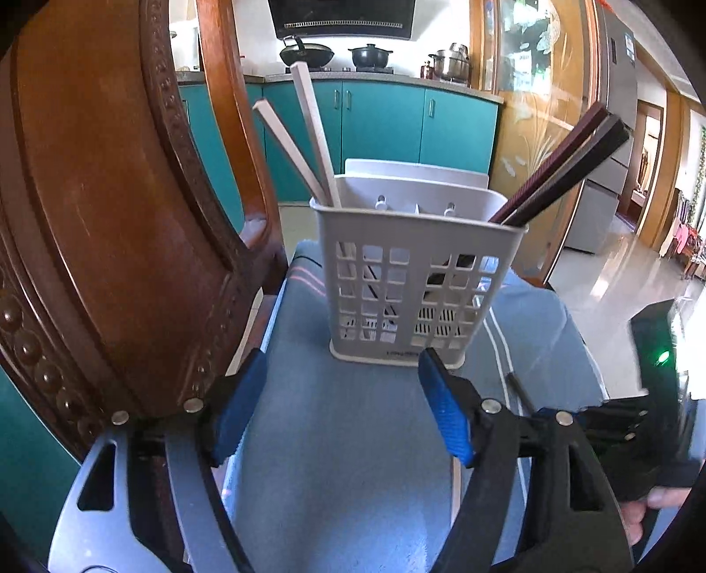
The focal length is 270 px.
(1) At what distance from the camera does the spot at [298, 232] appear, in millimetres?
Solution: Roughly 1336 mm
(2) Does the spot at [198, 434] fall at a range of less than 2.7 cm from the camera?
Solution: No
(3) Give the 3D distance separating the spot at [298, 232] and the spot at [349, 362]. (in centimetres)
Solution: Roughly 115.3 cm
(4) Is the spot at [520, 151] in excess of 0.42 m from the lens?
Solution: Yes
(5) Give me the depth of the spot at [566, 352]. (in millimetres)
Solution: Roughly 232 mm
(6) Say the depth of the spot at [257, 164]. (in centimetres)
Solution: Roughly 25.3 cm
